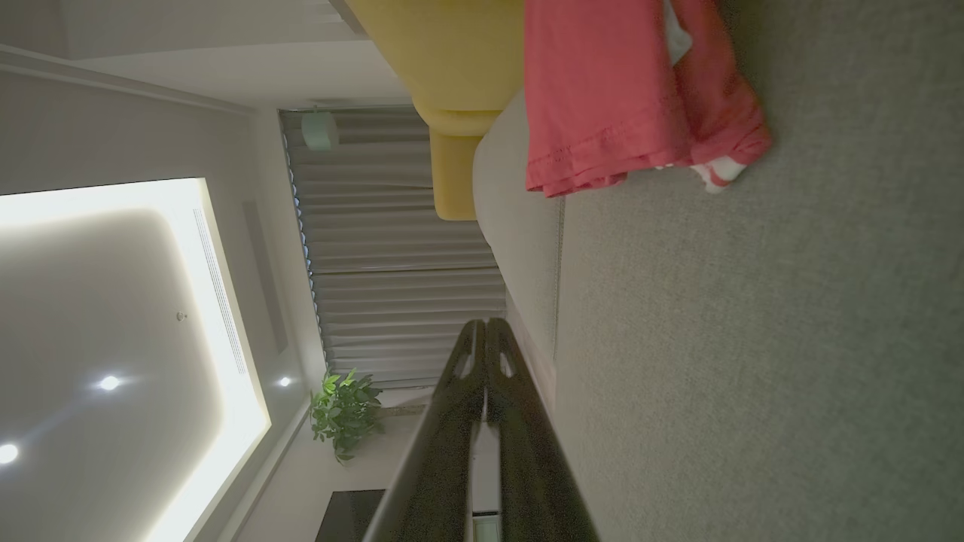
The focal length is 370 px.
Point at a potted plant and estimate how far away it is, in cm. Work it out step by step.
Location: (343, 410)
Edges: (344, 374), (348, 460)
Size in pixels = √((348 - 344)² + (460 - 374)²) = 86 px
Real size ≈ 80.3 cm
Distance from the camera = focal length × real size / size in pixels = 370 × 80.3 / 86 = 345.5 cm
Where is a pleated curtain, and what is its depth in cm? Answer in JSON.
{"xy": [398, 249], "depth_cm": 380.2}
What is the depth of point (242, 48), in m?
1.54
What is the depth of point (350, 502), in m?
2.83
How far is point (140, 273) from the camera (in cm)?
226.6
